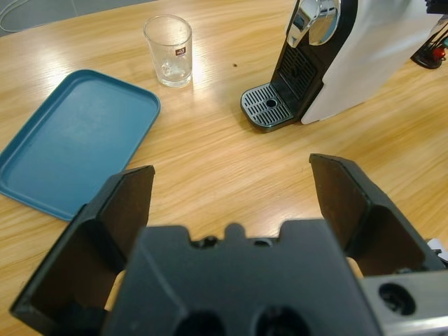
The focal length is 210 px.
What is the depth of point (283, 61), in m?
0.328
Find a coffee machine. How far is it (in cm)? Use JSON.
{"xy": [344, 45], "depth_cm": 23.6}
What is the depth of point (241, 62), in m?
0.428
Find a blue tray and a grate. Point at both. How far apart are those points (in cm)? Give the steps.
Blue tray: at (82, 136), depth ~ 32.7 cm
Grate: at (262, 104), depth ~ 36.2 cm
Difference across the image ~ 29.5 cm
Depth difference = 36.2 - 32.7 = 3.5 cm
Distance = sqrt(difference across the image**2 + depth difference**2) = sqrt(29.5**2 + 3.5**2) = 29.7 cm
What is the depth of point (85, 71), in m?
0.358
